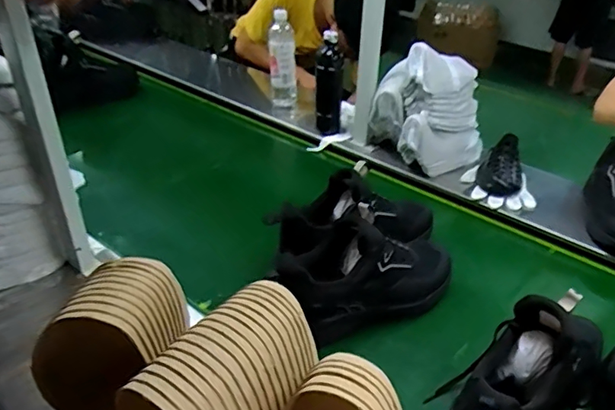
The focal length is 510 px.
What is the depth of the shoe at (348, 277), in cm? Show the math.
Edges: (294, 296), (442, 248)
Physical size across the line of sight: about 21.5 cm
Size in pixels = sqrt((442 - 294)^2 + (296 - 248)^2) = 156 px
Distance = focal length * physical size / size in pixels = 510 * 21.5 / 156 = 70.3 cm
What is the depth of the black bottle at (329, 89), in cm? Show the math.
Edges: (329, 29), (329, 135)
Physical size across the line of sight: about 25.1 cm
Size in pixels = 135 - 29 = 106 px
Distance = focal length * physical size / size in pixels = 510 * 25.1 / 106 = 120.8 cm
